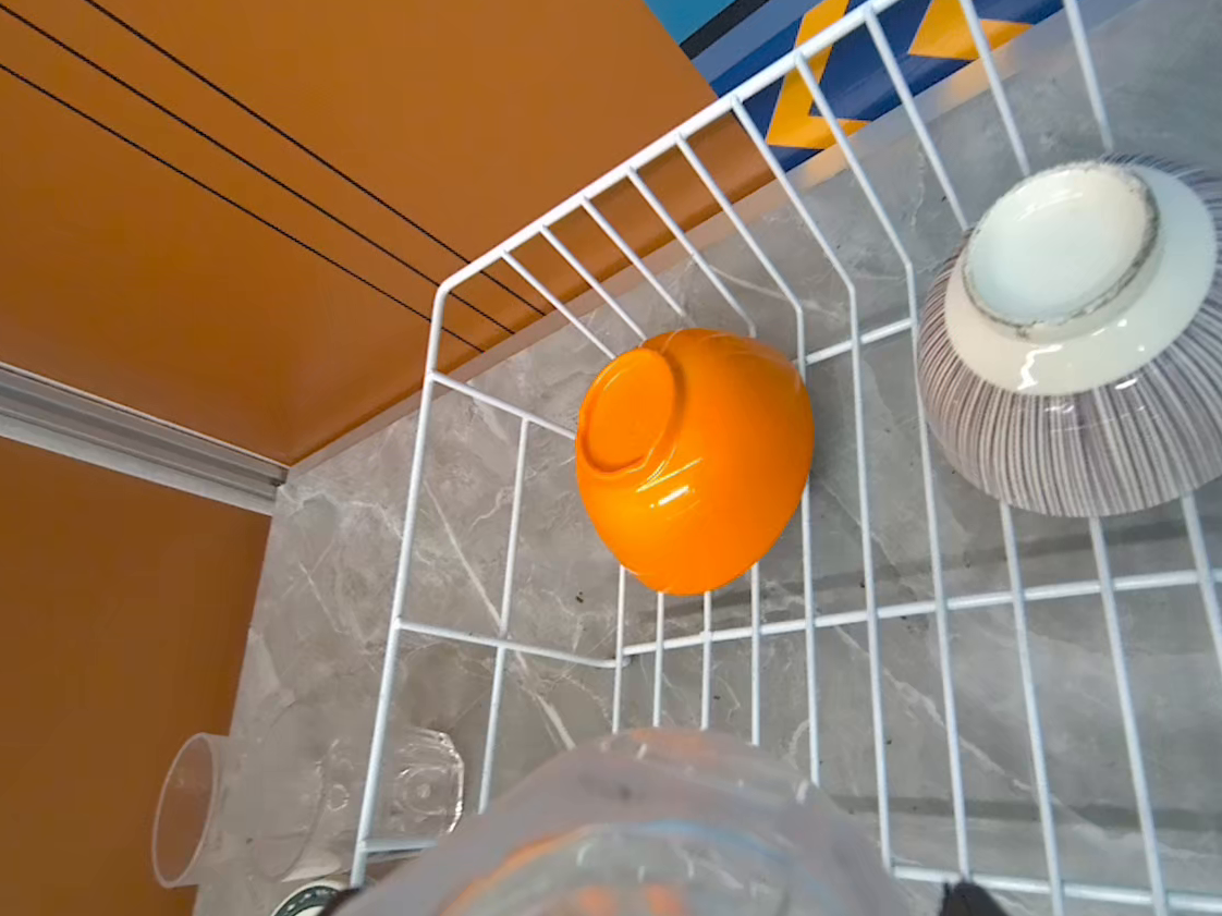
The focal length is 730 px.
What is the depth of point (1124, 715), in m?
0.215
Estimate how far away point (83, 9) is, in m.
0.348
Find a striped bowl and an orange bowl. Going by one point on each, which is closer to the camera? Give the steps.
Striped bowl: at (1099, 451), depth ≈ 21.0 cm
Orange bowl: at (693, 447), depth ≈ 28.6 cm
Depths: 21.0 < 28.6
Closer: striped bowl
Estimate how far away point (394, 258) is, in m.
0.499
